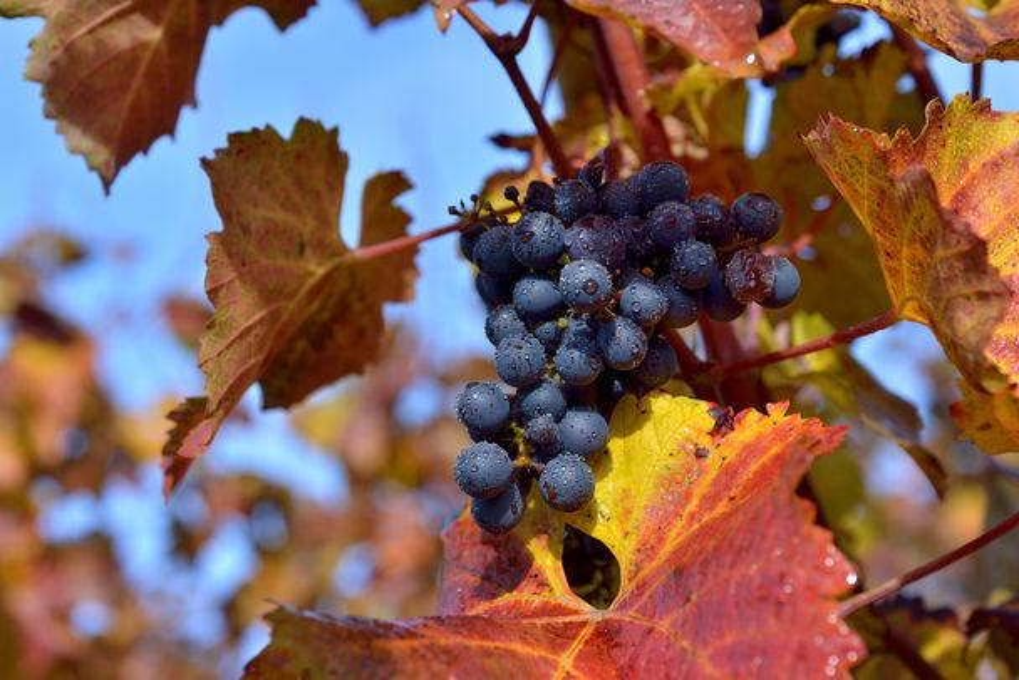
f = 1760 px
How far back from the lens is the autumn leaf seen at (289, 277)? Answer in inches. 17.4 inches
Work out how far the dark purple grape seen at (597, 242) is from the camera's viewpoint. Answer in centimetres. 35.9 centimetres
